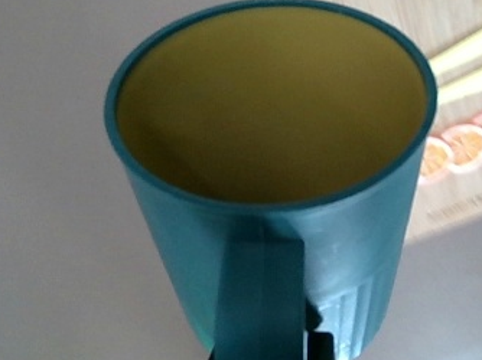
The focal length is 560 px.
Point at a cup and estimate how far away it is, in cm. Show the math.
Position in the image: (270, 118)
Edge pixels: (227, 4), (370, 339)
Apparent span = √((370 - 227)² + (339 - 4)²) = 364 px
True span ≈ 10.5 cm
Depth = focal length × true span / apparent span = 560 × 10.5 / 364 = 16.2 cm
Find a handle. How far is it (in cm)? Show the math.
Position in the image: (261, 294)
Edge pixels: (215, 342), (303, 342)
Apparent span = 303 - 215 = 88 px
True span ≈ 1.7 cm
Depth = focal length × true span / apparent span = 560 × 1.7 / 88 = 10.8 cm
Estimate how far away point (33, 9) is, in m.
0.454
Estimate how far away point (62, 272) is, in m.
0.615
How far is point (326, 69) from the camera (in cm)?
16.2
